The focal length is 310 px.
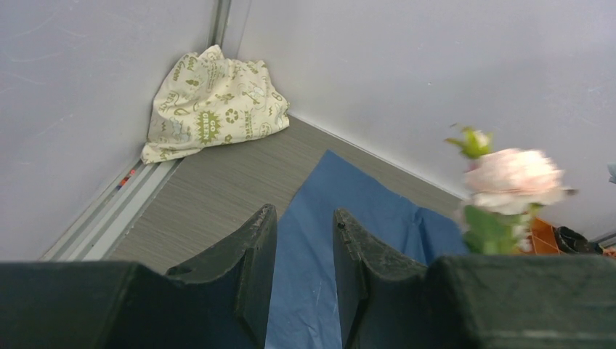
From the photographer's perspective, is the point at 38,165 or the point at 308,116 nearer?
the point at 38,165

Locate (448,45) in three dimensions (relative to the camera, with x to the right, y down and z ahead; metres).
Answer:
(0.290, -0.270, 0.642)

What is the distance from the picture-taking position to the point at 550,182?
0.256m

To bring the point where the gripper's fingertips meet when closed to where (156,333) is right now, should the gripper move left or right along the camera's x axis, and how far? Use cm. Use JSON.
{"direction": "left", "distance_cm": 1.7}

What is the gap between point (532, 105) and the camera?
27.01 inches

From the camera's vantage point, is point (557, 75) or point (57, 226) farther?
point (557, 75)

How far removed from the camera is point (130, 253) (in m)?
0.481

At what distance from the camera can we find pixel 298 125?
809 millimetres

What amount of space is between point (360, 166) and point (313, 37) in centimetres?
32.7

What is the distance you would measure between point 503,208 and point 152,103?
0.592 meters

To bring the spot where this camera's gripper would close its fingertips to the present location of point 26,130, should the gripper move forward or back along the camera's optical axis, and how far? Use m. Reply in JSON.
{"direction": "forward", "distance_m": 0.197}

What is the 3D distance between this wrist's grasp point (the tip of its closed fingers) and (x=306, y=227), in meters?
0.482

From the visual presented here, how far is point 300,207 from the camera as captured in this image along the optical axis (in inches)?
25.54

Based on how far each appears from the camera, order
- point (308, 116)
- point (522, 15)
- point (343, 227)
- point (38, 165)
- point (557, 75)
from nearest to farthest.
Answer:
1. point (343, 227)
2. point (38, 165)
3. point (522, 15)
4. point (557, 75)
5. point (308, 116)

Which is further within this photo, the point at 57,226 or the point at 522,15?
the point at 522,15

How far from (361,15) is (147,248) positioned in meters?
0.592

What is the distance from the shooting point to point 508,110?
0.707m

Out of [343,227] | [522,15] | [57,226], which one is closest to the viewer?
[343,227]

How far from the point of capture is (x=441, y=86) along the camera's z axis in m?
0.703

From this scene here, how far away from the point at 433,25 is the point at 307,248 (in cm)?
50.5

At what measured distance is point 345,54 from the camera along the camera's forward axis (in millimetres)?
701

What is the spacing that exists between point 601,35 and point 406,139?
0.408 meters

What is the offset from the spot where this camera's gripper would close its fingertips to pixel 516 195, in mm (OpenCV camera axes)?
(178, -2, 112)

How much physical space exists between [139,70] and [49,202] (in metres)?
0.238

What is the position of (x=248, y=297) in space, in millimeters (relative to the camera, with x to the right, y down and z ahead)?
(-15, 30, 79)

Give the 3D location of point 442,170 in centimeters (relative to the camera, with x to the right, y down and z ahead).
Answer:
(36.8, -1.7, 85.9)

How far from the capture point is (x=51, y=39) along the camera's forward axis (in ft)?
1.059
